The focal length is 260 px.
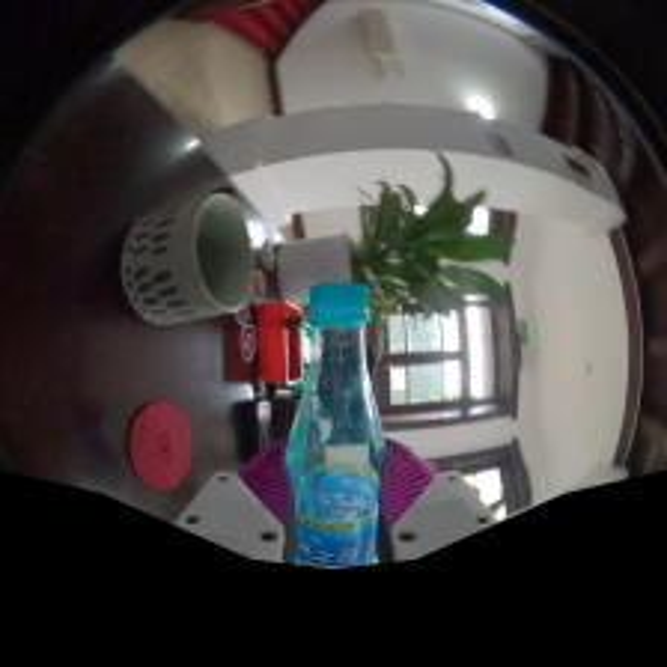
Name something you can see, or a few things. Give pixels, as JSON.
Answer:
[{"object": "pale ceiling", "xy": [373, 75]}]

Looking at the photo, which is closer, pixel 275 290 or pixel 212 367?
pixel 212 367

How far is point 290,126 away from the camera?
0.982m

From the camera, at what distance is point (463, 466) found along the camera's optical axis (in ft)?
9.224

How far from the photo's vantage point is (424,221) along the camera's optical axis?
0.468 meters

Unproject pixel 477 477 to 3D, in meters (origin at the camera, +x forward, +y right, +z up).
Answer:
(2.779, 1.990, -2.033)

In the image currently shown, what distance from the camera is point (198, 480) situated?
0.682ft

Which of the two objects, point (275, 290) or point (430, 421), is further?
point (430, 421)

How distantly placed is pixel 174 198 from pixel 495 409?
385.1cm

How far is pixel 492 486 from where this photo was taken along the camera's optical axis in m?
2.550

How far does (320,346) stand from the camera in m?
0.113

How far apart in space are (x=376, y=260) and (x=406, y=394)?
3.177m

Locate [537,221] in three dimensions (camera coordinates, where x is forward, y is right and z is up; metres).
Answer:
(2.262, 2.547, 1.387)

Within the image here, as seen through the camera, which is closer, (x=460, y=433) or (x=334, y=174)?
(x=334, y=174)

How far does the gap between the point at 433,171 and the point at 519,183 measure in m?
0.554

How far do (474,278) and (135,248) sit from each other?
21.25 inches

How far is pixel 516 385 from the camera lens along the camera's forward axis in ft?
9.257

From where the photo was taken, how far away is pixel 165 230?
14.1 centimetres
